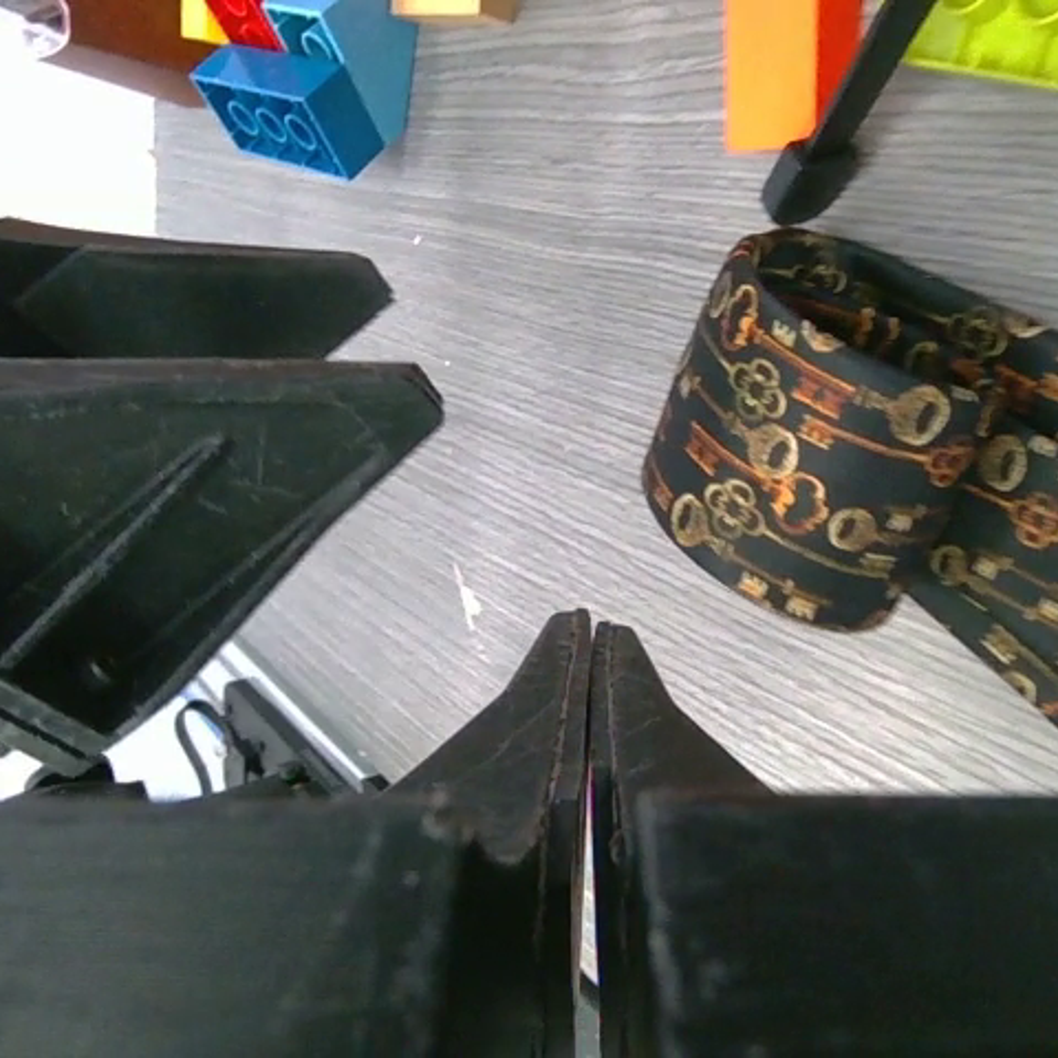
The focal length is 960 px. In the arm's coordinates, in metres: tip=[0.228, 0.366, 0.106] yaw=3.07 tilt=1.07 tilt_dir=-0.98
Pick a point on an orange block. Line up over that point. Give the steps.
Orange block: pixel (776, 82)
Going straight down, the gripper lands at: (766, 605)
Error right in the picture: about -0.023 m
Error up in the picture: about 0.106 m
Picture right, in the arm's axes = (cos(yaw), sin(yaw)) = (cos(3.07), sin(3.07)) = (-0.997, 0.072)
Picture up, in the arm's axes = (-sin(yaw), cos(yaw)) = (-0.072, -0.997)
Move = error right * picture right + error up * picture up = -0.023 * (-0.997, 0.072) + 0.106 * (-0.072, -0.997) = (0.015, -0.107) m
Target = tip + move = (0.228, 0.366) + (0.015, -0.107) = (0.243, 0.259) m
Length of the move = sqrt(0.015^2 + (-0.107)^2) = 0.108 m
Already lined up (within 0.02 m)? 0.108 >= 0.02, so no
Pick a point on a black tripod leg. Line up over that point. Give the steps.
Black tripod leg: pixel (814, 166)
Going straight down, the gripper lands at: (766, 605)
Error right in the picture: about -0.011 m, ignoring height (the point only appears right of the landing spot because of the viewpoint)
Error up in the picture: about 0.086 m
Picture right, in the arm's axes = (cos(yaw), sin(yaw)) = (cos(3.07), sin(3.07)) = (-0.997, 0.072)
Picture up, in the arm's axes = (-sin(yaw), cos(yaw)) = (-0.072, -0.997)
Move = error right * picture right + error up * picture up = -0.011 * (-0.997, 0.072) + 0.086 * (-0.072, -0.997) = (0.005, -0.087) m
Target = tip + move = (0.228, 0.366) + (0.005, -0.087) = (0.233, 0.279) m
Length of the move = sqrt(0.005^2 + (-0.087)^2) = 0.087 m
Already lined up (within 0.02 m)? 0.087 >= 0.02, so no
